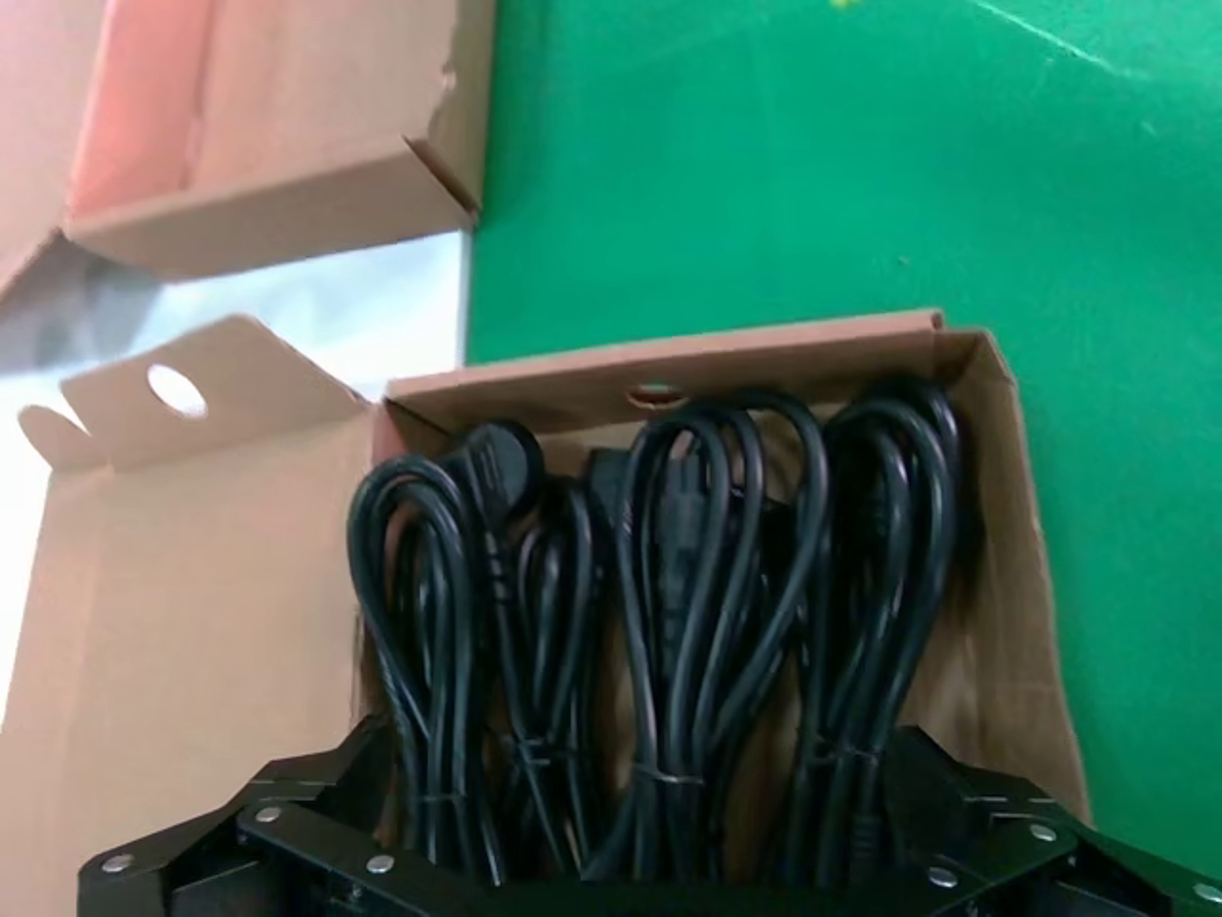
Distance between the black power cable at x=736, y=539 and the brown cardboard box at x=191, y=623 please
20.4 cm
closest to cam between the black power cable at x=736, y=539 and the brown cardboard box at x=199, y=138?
the black power cable
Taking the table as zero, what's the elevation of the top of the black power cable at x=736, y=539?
5.5 cm
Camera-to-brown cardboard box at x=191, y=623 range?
27.2 cm
